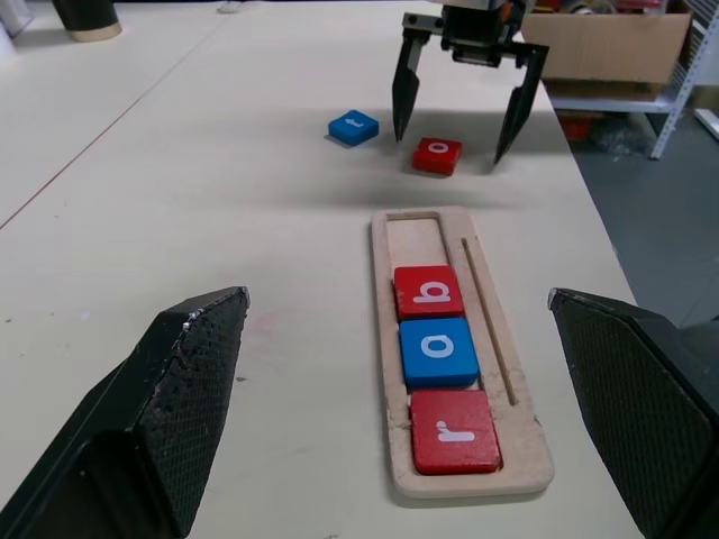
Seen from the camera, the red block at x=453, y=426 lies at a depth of 6.7 inches.
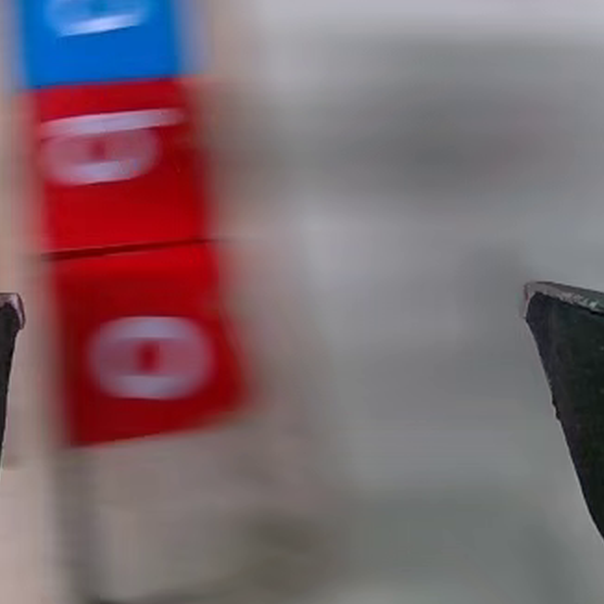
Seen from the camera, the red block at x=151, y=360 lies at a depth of 5.0 inches.
